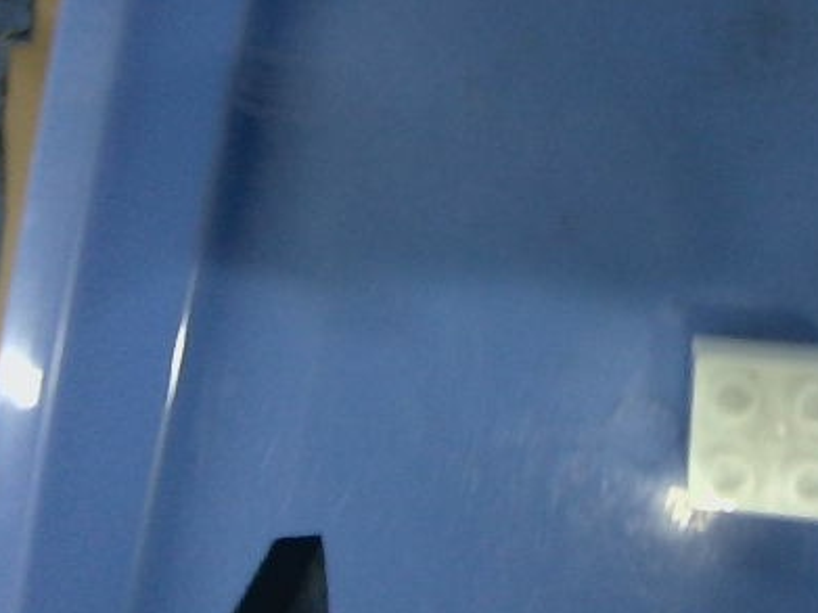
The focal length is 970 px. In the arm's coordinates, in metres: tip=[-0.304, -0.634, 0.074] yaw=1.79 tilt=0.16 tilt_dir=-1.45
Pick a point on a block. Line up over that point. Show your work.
Block: pixel (770, 404)
Where the gripper would land: (652, 405)
Error right in the picture ≈ 0.027 m
Error up in the picture ≈ 0.007 m
Picture right, in the arm's axes = (cos(yaw), sin(yaw)) = (cos(1.79), sin(1.79)) = (-0.217, 0.976)
Picture up, in the arm's axes = (-sin(yaw), cos(yaw)) = (-0.976, -0.217)
Move = error right × picture right + error up × picture up = 0.027 × (-0.217, 0.976) + 0.007 × (-0.976, -0.217) = (-0.013, 0.025) m
Goal = tip + move = (-0.304, -0.634) + (-0.013, 0.025) = (-0.317, -0.609) m
Length of the move = √((-0.013)² + 0.025²) = 0.028 m
Lined up before the move (within 0.02 m)? 0.028 ≥ 0.02, so no
